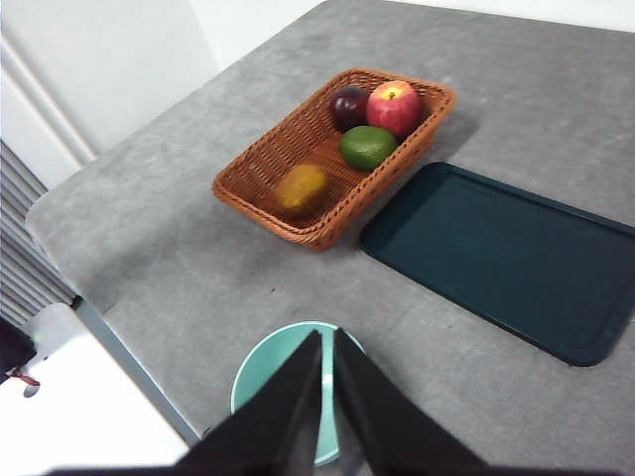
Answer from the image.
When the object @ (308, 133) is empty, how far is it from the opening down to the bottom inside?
0.053 metres

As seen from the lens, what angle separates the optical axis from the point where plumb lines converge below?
43°

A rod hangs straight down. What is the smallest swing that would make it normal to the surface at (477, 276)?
1°

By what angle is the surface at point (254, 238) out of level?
0°

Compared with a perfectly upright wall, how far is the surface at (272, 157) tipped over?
17°

